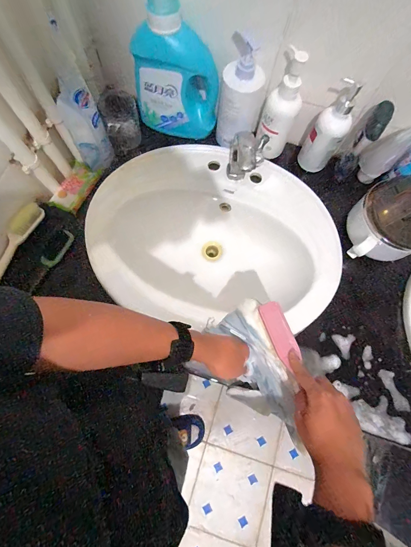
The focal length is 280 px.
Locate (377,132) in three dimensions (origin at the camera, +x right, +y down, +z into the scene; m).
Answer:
(0.330, -0.272, 0.531)

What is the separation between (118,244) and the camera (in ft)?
2.159

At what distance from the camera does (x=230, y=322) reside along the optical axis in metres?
0.497

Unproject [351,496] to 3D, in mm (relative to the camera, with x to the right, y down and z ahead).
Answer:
(148, 226, 279)

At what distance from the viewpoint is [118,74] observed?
0.651m

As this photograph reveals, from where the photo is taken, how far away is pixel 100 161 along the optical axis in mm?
618

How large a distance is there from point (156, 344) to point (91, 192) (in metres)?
0.414

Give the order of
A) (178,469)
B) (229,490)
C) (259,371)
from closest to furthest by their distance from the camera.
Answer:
(259,371) < (178,469) < (229,490)

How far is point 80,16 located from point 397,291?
0.805 meters

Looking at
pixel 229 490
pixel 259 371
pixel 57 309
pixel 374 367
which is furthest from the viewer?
pixel 229 490

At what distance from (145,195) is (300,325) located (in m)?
0.432

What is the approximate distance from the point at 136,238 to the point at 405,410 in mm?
660

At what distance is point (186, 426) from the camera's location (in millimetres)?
1159

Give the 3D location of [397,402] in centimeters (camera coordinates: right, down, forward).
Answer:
(36.7, 24.6, 52.6)

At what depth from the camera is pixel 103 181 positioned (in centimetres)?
61.3

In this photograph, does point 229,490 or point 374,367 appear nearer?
point 374,367

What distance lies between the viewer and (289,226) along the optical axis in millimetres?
619

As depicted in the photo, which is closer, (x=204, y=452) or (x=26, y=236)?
(x=26, y=236)

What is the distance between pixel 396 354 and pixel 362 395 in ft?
0.360

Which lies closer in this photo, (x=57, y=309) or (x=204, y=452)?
(x=57, y=309)

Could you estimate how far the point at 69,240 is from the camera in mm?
591

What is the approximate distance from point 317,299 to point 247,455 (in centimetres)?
92.1

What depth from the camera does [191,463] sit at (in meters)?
1.139
